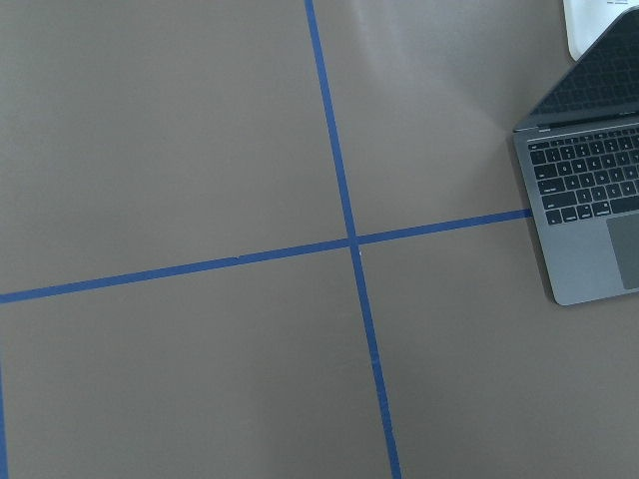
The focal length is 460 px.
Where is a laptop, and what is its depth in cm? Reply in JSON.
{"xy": [577, 140], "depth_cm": 56.3}
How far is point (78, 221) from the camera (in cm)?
52.4
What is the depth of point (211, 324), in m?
0.513
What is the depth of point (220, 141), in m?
0.546
